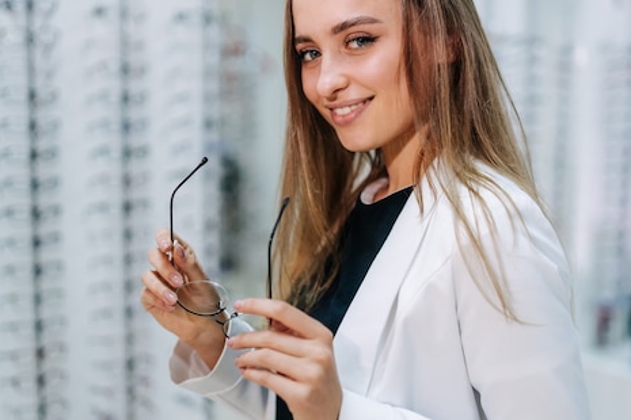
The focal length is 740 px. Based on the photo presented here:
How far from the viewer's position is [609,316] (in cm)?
399

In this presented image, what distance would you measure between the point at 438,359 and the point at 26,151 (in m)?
1.75

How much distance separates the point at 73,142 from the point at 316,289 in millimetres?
1384

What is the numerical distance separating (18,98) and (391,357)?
1.73m

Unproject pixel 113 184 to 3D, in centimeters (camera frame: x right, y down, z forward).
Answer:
(-71, -9, 261)

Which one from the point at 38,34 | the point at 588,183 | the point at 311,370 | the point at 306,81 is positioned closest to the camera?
the point at 311,370

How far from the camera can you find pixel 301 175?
1546 millimetres

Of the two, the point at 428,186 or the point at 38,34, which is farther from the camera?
the point at 38,34

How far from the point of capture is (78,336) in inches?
101

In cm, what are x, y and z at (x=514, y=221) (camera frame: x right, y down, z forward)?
(29, 2, 110)

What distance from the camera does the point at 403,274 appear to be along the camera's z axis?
118 cm

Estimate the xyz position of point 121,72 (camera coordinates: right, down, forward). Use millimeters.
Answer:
(-675, -479, 2575)

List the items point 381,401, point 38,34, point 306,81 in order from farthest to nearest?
point 38,34
point 306,81
point 381,401

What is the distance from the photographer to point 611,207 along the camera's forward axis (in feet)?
13.1

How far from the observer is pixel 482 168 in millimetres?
1203

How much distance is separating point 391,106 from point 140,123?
1.60 m

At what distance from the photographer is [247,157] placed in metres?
3.57

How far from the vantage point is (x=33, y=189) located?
2.41 metres

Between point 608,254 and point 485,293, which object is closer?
point 485,293

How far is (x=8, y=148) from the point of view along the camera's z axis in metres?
2.37

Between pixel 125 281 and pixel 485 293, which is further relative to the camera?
pixel 125 281

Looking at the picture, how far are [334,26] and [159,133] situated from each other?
161cm

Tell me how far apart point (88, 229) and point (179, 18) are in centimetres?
83
